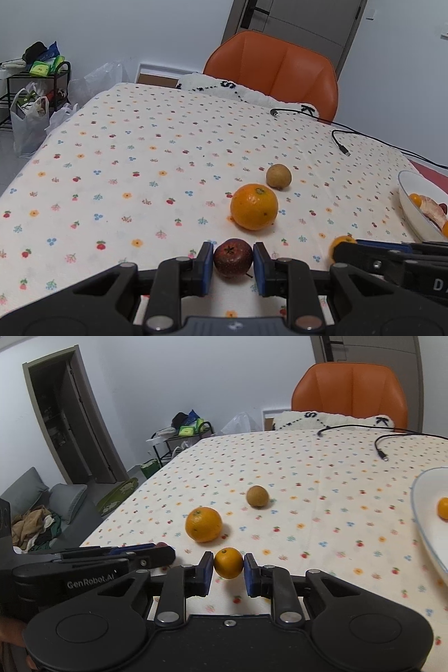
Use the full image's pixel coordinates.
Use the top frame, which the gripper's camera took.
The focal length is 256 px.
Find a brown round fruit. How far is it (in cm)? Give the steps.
Location: (278, 176)
Endpoints: (279, 164), (279, 190)
Size in the image = 190 - 164 = 26 px
Actual size: about 2.8 cm
Distance from the camera = focal length * actual size / size in the image = 256 * 2.8 / 26 = 27.6 cm
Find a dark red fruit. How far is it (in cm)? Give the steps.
Location: (233, 258)
Endpoints: (233, 238), (233, 278)
Size in the image = 278 - 238 = 40 px
Actual size: about 2.4 cm
Distance from the camera = focal length * actual size / size in the image = 256 * 2.4 / 40 = 15.4 cm
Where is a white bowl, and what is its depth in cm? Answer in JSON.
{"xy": [408, 213], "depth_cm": 27.8}
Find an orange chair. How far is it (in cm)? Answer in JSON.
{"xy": [282, 69], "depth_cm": 85.3}
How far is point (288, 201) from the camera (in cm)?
26.0
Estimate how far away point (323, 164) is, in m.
0.363
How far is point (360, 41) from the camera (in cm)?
140.6
